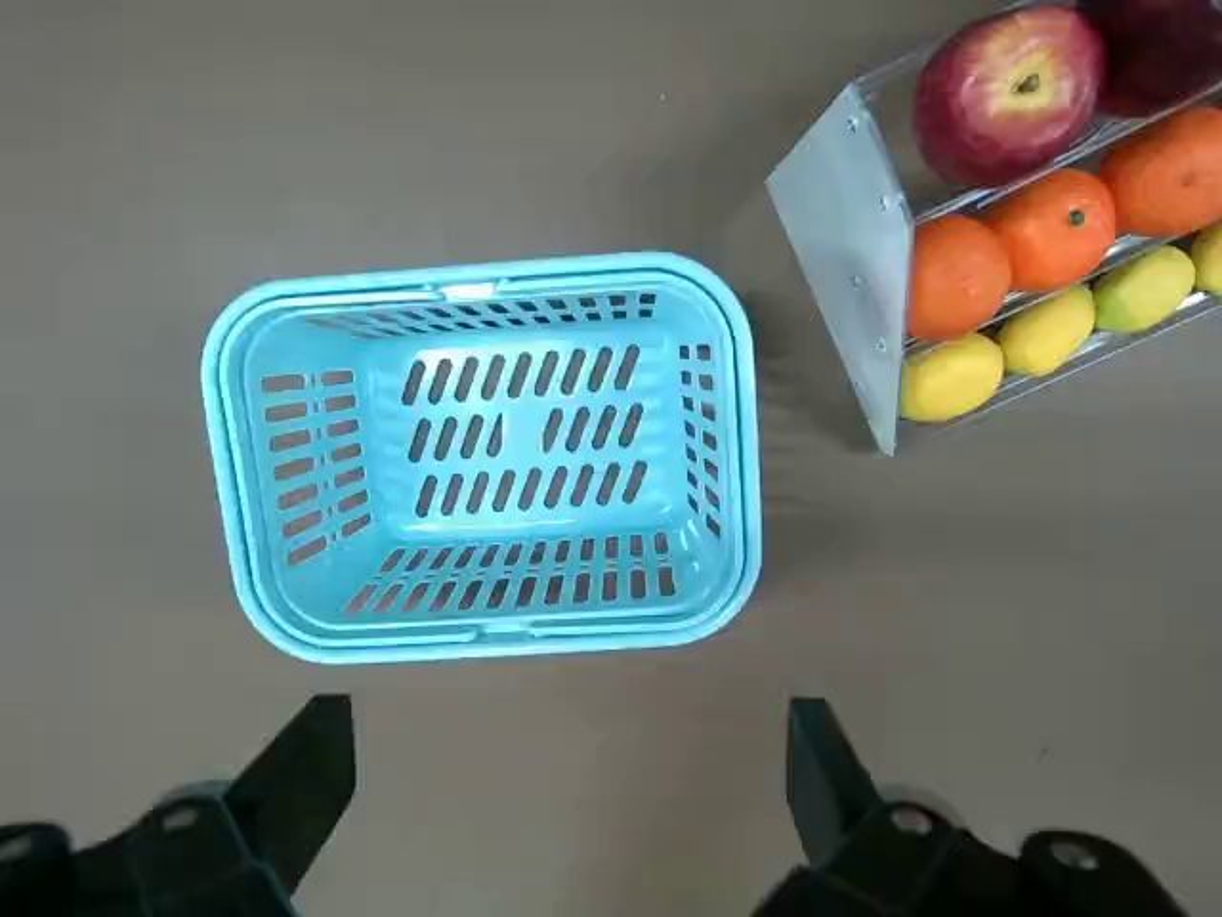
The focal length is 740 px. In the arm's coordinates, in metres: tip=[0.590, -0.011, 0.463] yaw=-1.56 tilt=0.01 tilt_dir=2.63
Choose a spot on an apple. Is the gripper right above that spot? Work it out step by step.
Apple: pixel (1007, 94)
Spot straight below the gripper: (615, 456)
Gap right in the picture ≈ 0.178 m
Gap up in the picture ≈ 0.192 m
Picture right, in the arm's axes = (cos(yaw), sin(yaw)) = (cos(-1.56), sin(-1.56)) = (0.011, -1.000)
Picture up, in the arm's axes = (-sin(yaw), cos(yaw)) = (1.000, 0.011)
Move = gap right × picture right + gap up × picture up = 0.178 × (0.011, -1.000) + 0.192 × (1.000, 0.011) = (0.194, -0.176) m
Goal = tip + move = (0.590, -0.011) + (0.194, -0.176) = (0.784, -0.187) m
Distance to move = √(0.194² + (-0.176)²) = 0.262 m
Lined up (within 0.02 m)? 0.262 ≥ 0.02, so no
